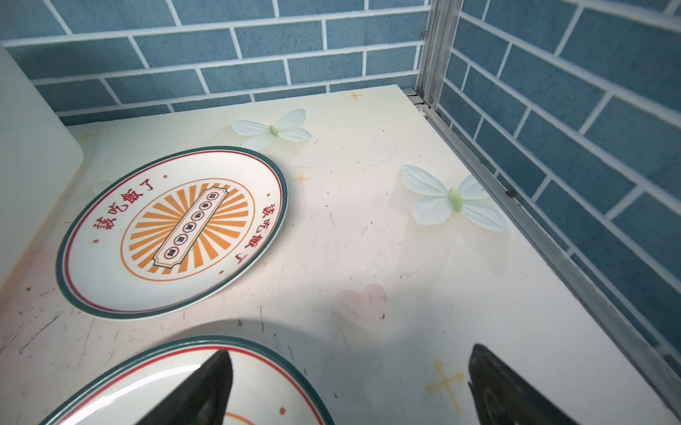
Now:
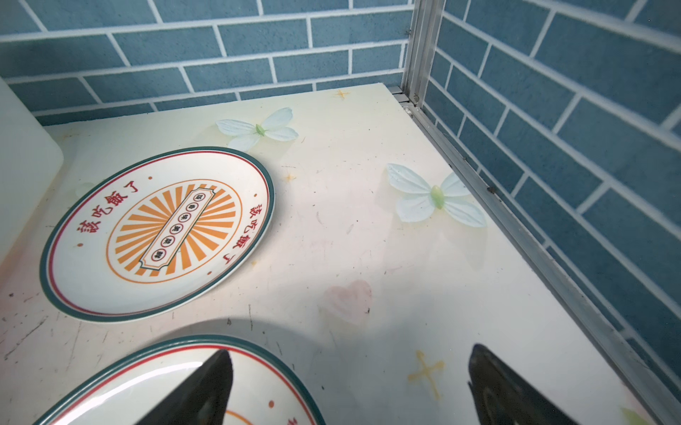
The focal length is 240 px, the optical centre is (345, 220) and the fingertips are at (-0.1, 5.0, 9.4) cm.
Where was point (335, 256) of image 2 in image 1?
[348, 258]
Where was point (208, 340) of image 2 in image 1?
[218, 341]
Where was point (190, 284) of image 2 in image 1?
[202, 283]
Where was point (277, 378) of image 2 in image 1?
[289, 383]
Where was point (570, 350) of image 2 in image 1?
[603, 367]
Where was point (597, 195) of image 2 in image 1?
[630, 199]
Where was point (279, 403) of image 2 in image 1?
[290, 410]
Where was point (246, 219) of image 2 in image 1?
[259, 218]
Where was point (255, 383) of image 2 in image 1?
[265, 387]
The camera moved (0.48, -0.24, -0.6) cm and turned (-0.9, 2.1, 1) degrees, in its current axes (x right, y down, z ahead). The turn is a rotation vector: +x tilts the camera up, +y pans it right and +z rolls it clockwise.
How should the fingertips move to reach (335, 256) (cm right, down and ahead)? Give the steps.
In image 1: (348, 258)
Lens distortion: small
Corrected for the turn = (348, 258) rotated by (0.9, -2.1, -1) degrees = (340, 254)
Parallax in x = 340 - 335 = 5 px, too small to triangulate
Depth by eye ≈ 20.8 cm
Right of the camera ≈ -0.9 cm
Down from the camera ≈ 2.9 cm
Offset = (right, down, depth) - fingertips = (-0.9, 2.9, 20.8) - (-0.1, 5.0, 9.4) = (-0.8, -2.1, 11.4) cm
Between the fingers? no
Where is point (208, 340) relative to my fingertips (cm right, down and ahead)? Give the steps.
In image 1: (218, 341)
Lens distortion: small
Corrected for the turn = (218, 341) rotated by (0.9, -2.1, -1) degrees = (210, 341)
Parallax in x = 210 - 208 = 2 px, too small to triangulate
Depth by eye ≈ 15.1 cm
Right of the camera ≈ -8.6 cm
Down from the camera ≈ 7.0 cm
Offset = (right, down, depth) - fingertips = (-8.6, 7.0, 15.1) - (-0.1, 5.0, 9.4) = (-8.5, 2.0, 5.7) cm
Between the fingers? no
